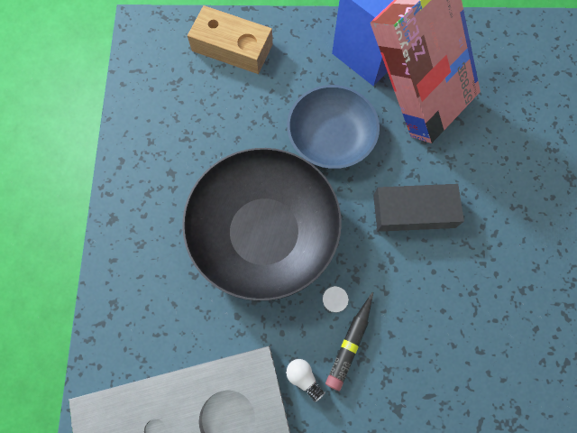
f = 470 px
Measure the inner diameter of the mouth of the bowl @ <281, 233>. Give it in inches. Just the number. 5.8
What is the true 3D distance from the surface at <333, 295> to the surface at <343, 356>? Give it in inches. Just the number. 2.4
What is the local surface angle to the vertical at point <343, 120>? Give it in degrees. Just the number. 88
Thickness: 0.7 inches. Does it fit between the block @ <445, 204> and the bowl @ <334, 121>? yep
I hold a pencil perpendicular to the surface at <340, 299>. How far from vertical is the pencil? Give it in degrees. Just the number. 0
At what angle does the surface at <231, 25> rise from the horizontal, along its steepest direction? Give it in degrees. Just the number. 0
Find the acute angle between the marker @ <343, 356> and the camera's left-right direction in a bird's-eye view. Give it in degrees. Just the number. 64
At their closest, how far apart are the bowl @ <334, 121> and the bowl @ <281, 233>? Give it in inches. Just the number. 0.4
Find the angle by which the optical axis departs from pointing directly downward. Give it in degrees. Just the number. 17
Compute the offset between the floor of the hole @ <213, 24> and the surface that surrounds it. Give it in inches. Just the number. 0.5
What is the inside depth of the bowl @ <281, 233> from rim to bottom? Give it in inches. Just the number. 1.6
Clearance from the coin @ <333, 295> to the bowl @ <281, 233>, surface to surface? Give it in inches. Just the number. 1.0
